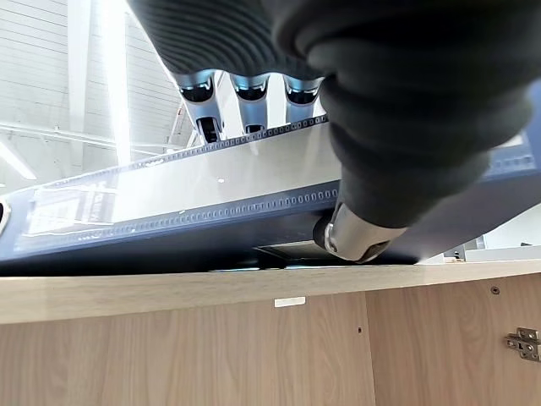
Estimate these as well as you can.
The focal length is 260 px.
pixel [85, 299] z-depth (centimetres) = 9.9
front-most of pixel [220, 193], pixel [488, 164] = pixel [488, 164]
far object pixel [177, 260] vs pixel [340, 263] = pixel [340, 263]
distance camera to pixel [259, 119] (centimetres) = 14.4
distance from camera to pixel [52, 265] (centimetres) = 12.7
